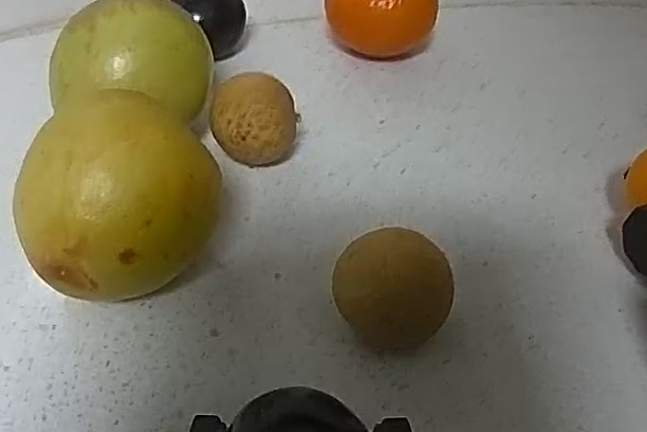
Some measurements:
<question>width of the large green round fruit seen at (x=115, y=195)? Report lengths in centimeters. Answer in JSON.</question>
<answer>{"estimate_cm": 5}</answer>
